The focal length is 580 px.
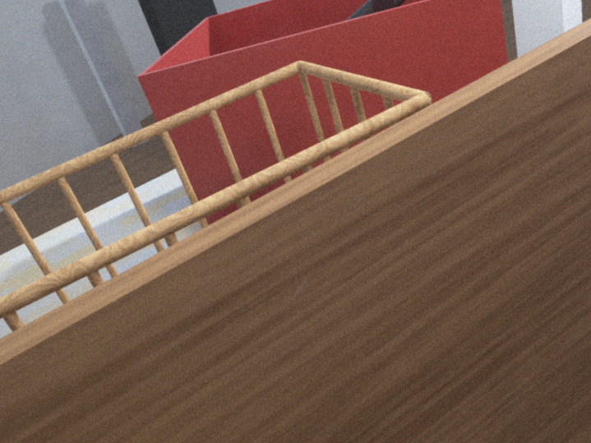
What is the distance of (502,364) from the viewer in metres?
0.41

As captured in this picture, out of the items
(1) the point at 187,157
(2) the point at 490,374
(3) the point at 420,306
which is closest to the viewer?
(3) the point at 420,306

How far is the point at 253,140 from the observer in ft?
2.15

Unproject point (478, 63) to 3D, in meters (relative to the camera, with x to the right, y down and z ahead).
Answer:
(0.180, -0.155, 0.570)

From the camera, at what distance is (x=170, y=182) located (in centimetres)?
95.1

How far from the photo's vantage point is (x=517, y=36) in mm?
2222

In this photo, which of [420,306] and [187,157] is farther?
[187,157]

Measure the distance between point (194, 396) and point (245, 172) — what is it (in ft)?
1.39

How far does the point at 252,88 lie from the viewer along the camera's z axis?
516 mm

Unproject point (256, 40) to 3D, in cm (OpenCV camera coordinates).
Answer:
(-5.7, -26.5, 85.2)

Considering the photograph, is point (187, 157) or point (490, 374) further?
point (187, 157)

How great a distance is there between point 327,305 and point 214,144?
1.309 ft

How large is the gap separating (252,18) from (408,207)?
60.6 centimetres

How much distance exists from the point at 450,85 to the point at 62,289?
1.369 feet

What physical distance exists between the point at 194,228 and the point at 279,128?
21.5cm

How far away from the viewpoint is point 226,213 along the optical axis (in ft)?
2.35

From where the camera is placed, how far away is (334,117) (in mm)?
511

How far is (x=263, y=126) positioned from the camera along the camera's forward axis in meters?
0.65

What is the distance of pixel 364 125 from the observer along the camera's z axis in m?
0.36

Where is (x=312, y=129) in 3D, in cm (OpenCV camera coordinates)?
(1.9, -10.1, 63.7)

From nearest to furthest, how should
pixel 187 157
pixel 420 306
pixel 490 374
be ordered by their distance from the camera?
1. pixel 420 306
2. pixel 490 374
3. pixel 187 157

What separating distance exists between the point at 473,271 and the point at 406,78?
0.29 metres
